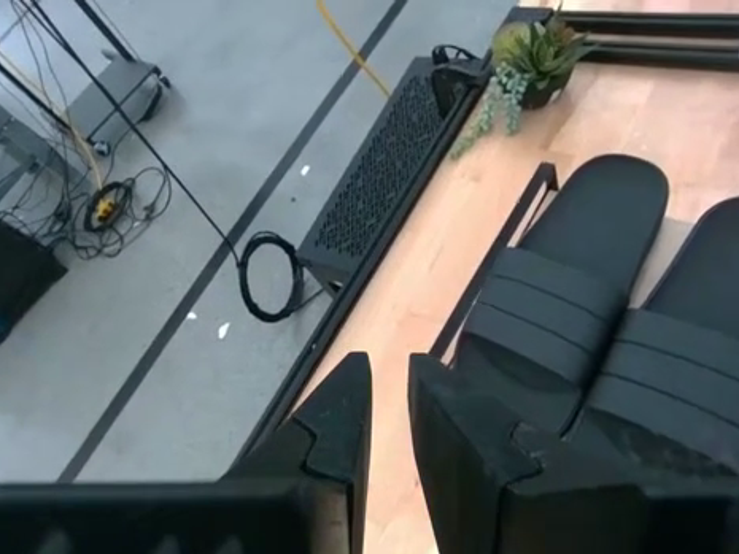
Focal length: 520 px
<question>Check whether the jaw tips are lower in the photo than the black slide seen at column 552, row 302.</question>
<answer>yes</answer>
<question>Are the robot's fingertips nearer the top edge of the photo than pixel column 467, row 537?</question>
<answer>yes</answer>
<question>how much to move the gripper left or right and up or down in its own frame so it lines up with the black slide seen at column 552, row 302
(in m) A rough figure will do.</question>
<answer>0.12 meters right; 0.06 meters down</answer>
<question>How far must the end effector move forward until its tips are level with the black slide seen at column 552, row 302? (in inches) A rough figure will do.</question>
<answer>8 inches</answer>
